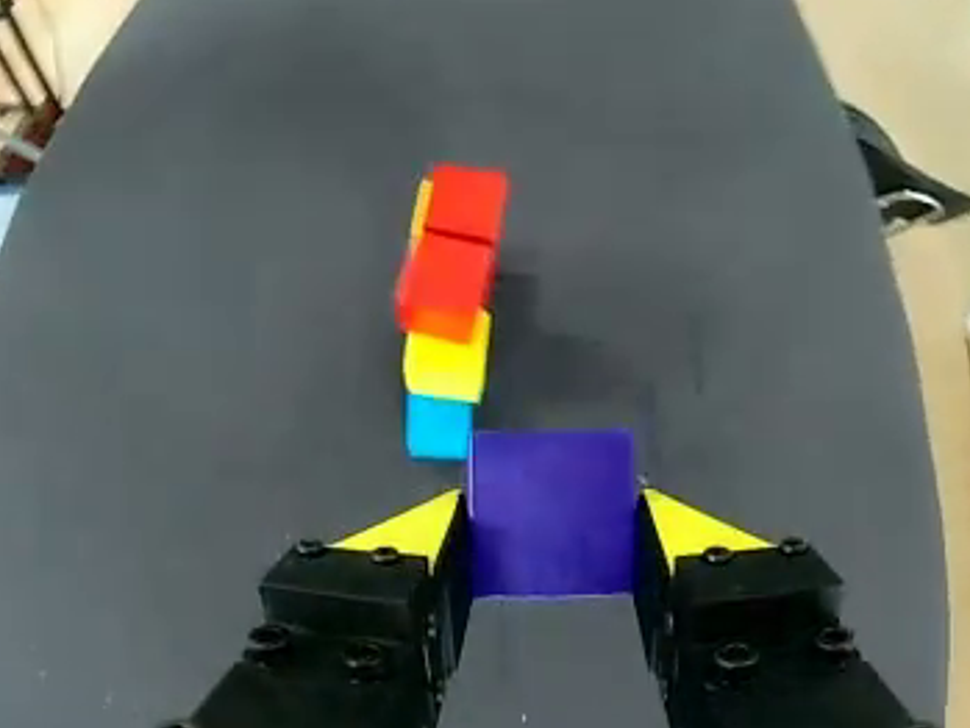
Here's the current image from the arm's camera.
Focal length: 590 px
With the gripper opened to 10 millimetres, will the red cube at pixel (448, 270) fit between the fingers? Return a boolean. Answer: False
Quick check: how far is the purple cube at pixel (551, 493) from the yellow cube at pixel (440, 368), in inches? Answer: Approximately 4.9 inches.
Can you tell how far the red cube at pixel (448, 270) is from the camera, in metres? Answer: About 0.206 metres.
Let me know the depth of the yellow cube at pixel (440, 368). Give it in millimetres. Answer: Depth: 231 millimetres.
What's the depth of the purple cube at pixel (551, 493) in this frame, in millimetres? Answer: Somewhere near 116 millimetres.
